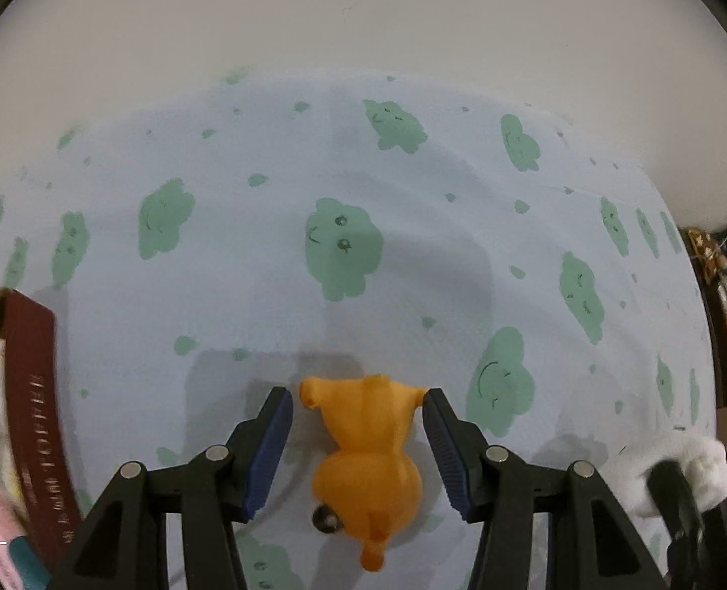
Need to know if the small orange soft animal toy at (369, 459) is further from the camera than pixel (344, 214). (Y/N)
N
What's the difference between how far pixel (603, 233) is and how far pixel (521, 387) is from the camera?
5.1cm
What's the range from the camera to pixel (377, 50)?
23.7cm
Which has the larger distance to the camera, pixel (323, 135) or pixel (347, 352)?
pixel (323, 135)
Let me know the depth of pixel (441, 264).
18.0cm
